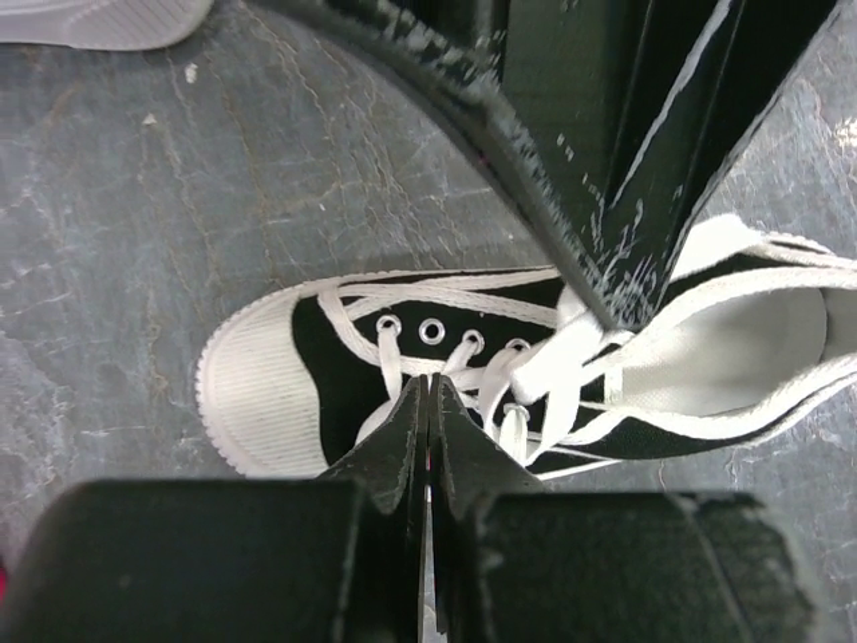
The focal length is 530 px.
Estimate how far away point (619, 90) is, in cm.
8.9
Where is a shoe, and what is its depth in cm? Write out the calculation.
Pixel: (747, 344)
Opposite edges: (517, 270), (550, 477)
Apparent span = √((550 − 517)² + (477 − 270)²) = 210 px
Actual span ≈ 7.5 cm
Depth = focal length × actual span / apparent span = 530 × 7.5 / 210 = 18.9 cm
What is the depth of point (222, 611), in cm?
3.0
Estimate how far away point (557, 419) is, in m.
0.159
